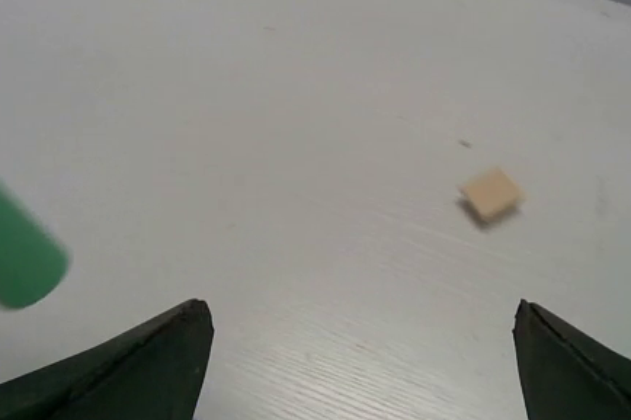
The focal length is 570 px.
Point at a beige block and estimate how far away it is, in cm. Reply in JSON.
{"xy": [493, 194], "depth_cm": 40.0}
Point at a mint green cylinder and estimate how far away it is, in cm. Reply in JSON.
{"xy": [9, 257], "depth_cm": 18.8}
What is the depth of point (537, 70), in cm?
48.1
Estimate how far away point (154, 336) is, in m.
0.116
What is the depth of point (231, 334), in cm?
36.7
